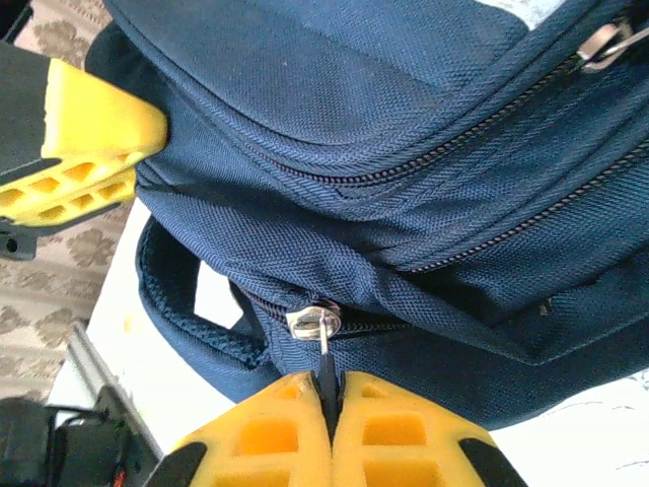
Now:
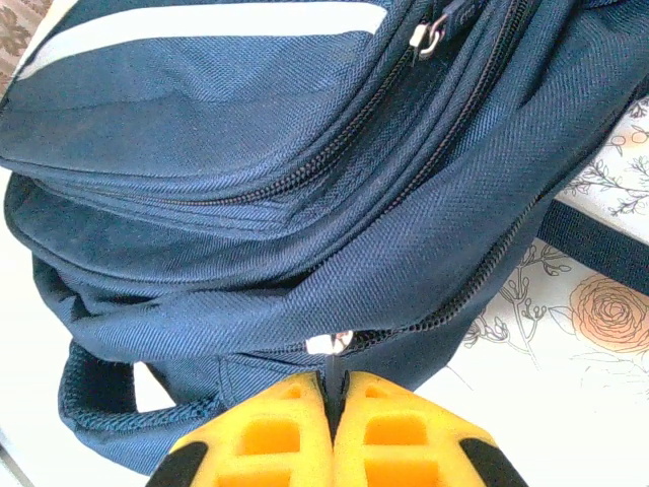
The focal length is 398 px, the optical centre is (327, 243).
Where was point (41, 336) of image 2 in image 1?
[198, 380]
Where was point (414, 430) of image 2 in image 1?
on the gripper
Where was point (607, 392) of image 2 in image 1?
out of view
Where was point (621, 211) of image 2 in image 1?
out of view
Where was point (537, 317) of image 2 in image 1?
out of view
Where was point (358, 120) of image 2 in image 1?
moved
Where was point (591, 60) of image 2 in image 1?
out of view
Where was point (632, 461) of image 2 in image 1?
out of view
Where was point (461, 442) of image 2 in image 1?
on the gripper
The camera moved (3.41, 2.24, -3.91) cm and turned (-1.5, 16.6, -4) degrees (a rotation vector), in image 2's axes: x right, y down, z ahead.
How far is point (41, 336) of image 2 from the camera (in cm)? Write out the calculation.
Same point in image 1: (198, 380)
Lens distortion: small
Without the rotation = (198, 380) rotated by (1.5, -16.6, 4) degrees = (44, 374)
Parallax in y = 374 - 336 = 38 px
Pixels from centre = 374 - 243 = 131 px
Depth = (focal length * move down - pixels from centre * move ahead) / parallax = (398 * 2.24 - 131 * (-3.91)) / 38 = (891.52 - (-512.21)) / 38 = 1403.73 / 38 = 36.9 cm
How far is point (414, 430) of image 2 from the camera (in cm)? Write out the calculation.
Same point in image 1: it moves with the camera, so can't triangulate
Depth: about 7.0 cm
